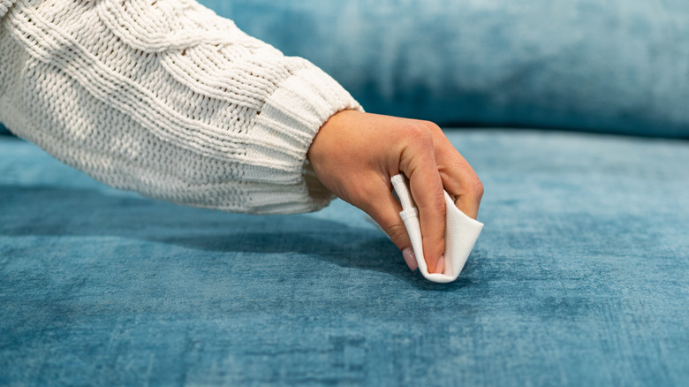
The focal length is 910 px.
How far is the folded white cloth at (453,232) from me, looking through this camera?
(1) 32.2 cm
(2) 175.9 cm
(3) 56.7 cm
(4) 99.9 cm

(3) 56.7 cm

